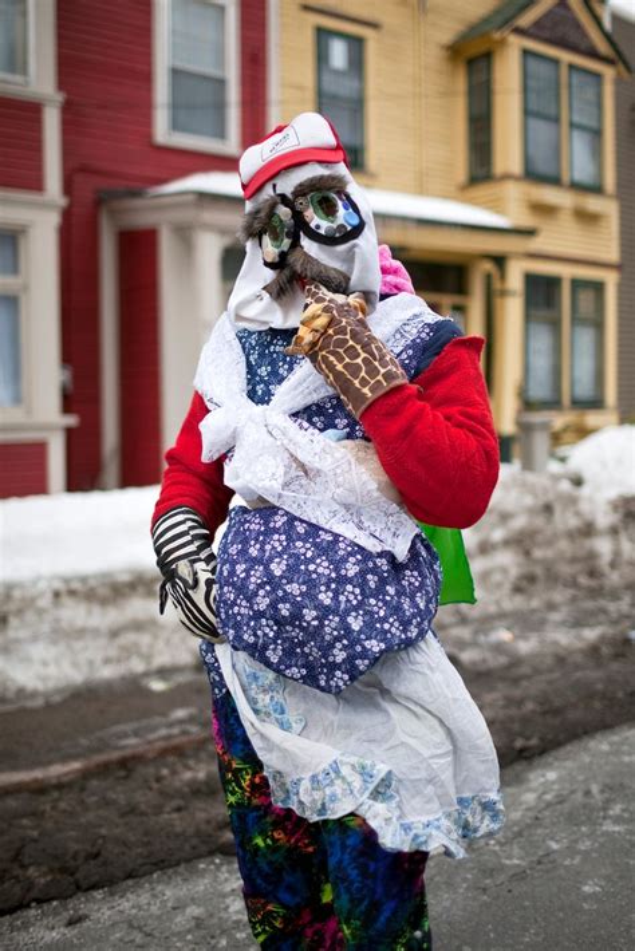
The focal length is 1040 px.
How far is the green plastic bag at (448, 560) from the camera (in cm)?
237.9
